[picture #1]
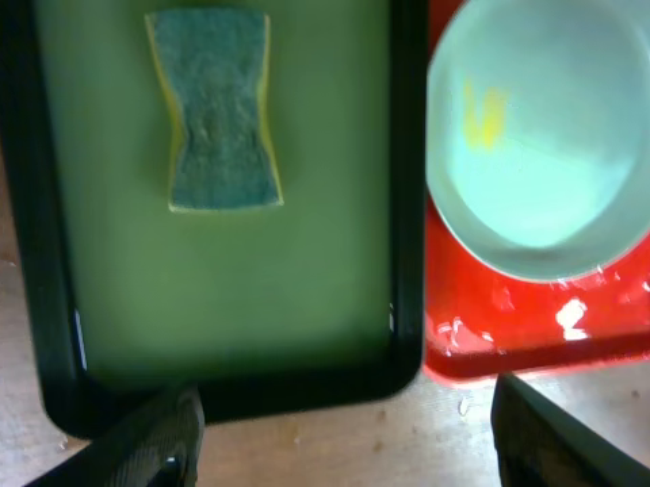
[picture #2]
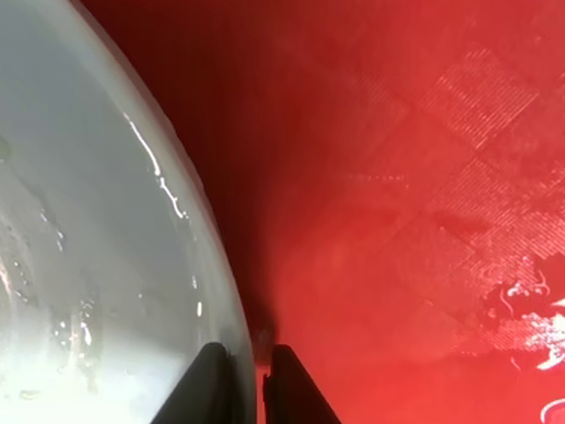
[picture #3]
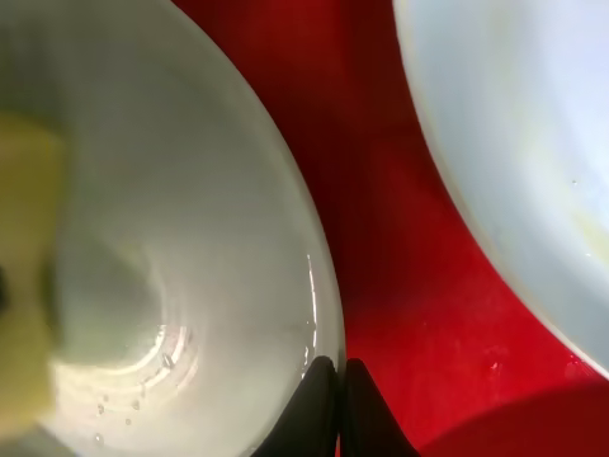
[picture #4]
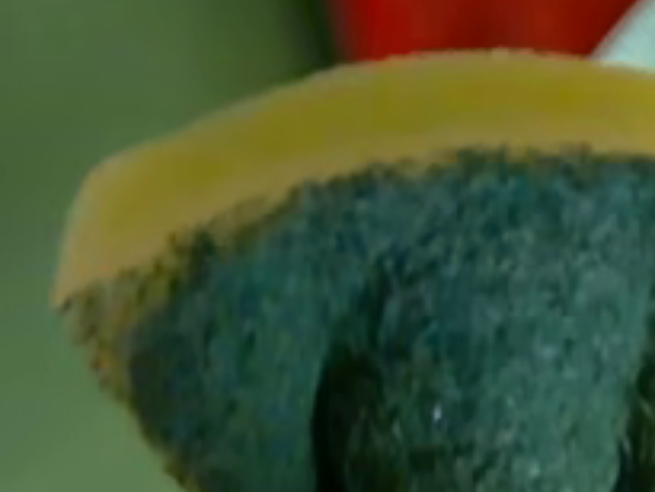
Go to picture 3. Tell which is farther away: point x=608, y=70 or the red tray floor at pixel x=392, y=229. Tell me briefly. The red tray floor at pixel x=392, y=229 lies farther out.
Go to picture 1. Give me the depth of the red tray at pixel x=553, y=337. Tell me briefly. Its depth is about 299 mm.
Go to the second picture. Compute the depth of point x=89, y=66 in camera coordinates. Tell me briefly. Close to 78 mm.
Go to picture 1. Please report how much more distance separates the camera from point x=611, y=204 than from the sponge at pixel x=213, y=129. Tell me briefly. Just about 75 mm.
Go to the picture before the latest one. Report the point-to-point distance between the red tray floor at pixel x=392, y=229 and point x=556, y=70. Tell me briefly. Best guess: 48 mm.
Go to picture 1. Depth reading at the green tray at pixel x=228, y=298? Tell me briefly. It's 250 mm away.
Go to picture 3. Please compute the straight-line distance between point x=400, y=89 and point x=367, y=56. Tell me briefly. It's about 11 mm.
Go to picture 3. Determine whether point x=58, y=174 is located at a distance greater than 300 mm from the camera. No
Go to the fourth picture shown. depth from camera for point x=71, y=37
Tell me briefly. The depth is 198 mm.
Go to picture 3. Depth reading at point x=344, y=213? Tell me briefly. Roughly 106 mm from the viewpoint.
